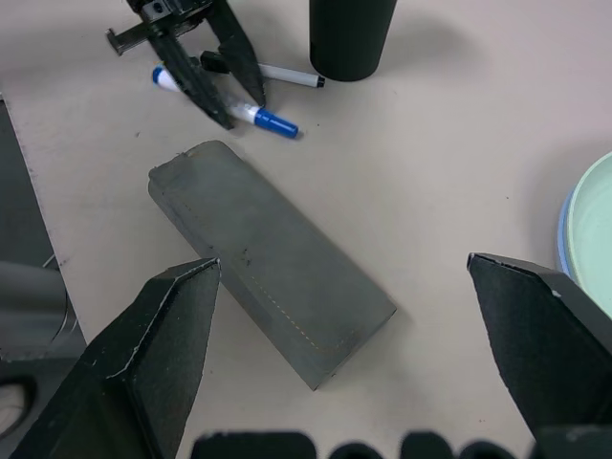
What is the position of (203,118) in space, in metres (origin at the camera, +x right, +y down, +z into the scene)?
(-0.069, -0.078, 0.266)

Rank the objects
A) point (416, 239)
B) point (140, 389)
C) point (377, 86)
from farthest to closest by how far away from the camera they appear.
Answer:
point (377, 86), point (416, 239), point (140, 389)

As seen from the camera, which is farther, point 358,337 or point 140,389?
point 358,337

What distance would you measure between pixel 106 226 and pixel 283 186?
4.32 inches

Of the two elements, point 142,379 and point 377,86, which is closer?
point 142,379

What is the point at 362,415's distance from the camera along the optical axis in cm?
17.6

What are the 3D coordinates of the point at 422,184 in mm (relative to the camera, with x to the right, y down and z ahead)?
(78, -29, 243)

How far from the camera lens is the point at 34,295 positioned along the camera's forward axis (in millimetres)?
361

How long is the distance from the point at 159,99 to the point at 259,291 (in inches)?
6.84

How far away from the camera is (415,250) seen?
0.220 m

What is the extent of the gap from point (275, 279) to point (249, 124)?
0.404 feet

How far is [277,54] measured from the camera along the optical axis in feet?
0.993

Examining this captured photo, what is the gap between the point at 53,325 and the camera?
37.1cm

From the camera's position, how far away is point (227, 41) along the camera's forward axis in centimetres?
25.7

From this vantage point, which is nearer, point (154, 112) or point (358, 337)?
point (358, 337)

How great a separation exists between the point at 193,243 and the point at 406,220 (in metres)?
0.126

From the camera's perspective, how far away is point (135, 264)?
214 mm

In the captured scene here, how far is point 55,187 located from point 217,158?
0.106 m

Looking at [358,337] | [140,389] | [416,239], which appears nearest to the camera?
[140,389]

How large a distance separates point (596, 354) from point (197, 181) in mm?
196

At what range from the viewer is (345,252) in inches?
8.57

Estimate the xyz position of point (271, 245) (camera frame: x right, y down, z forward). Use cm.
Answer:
(-1.6, 0.9, 19.8)

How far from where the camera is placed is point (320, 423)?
0.572 ft
